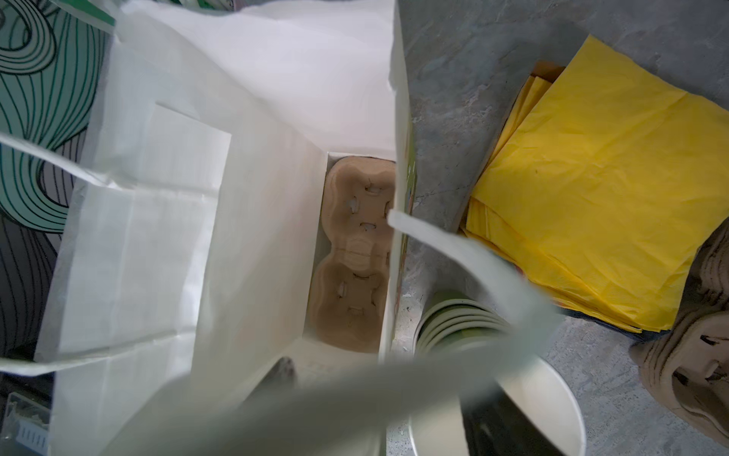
What is the lateral distance, with direction, from the gripper tips to the tan two-cup carrier near (355, 252)?
(A) left: 0.021 m (B) right: 0.021 m

(A)

how far forward along the tool axis is the tan two-cup carrier near (355, 252) relative to the finger tips
(A) 0.088 m (B) 0.196 m (C) 0.131 m

(B)

